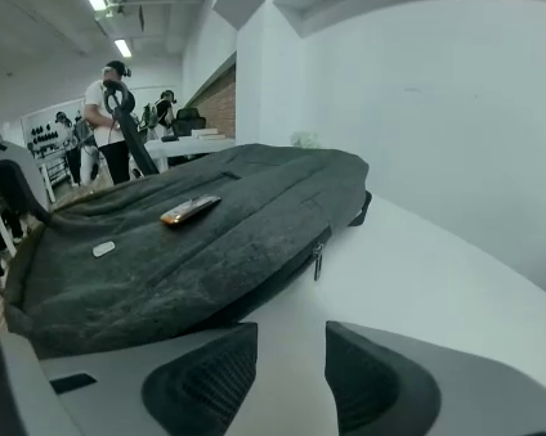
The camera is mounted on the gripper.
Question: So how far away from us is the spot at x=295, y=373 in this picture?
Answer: 0.106 metres.

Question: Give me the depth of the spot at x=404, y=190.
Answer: 0.500 metres.

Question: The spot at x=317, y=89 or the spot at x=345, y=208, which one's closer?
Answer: The spot at x=345, y=208.

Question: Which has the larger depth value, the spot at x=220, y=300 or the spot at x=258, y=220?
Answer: The spot at x=258, y=220.

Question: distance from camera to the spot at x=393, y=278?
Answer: 0.182 metres.

